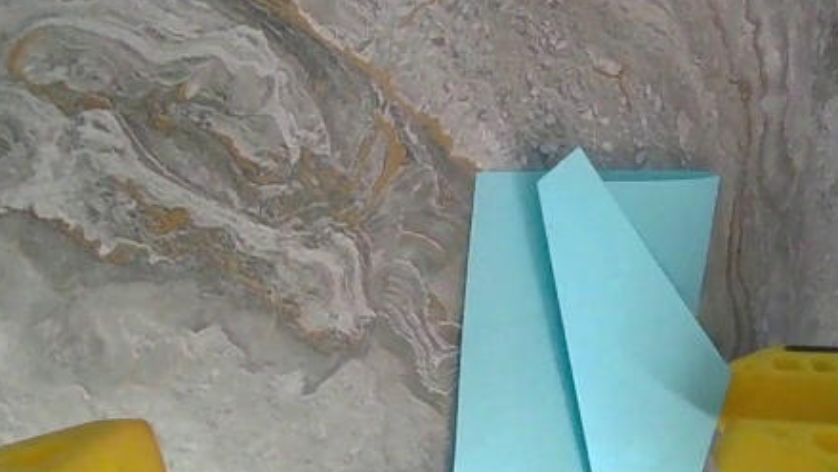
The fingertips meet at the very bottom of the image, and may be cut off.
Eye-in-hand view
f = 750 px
Prompt: In this wrist-cam shot, is the paper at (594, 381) on the left or the right side of the fingers?
[a] right
[b] left
Response: a

Prompt: How far to go forward till I'm level with the paper?
[a] 10.7 cm
[b] 7.1 cm
Response: a

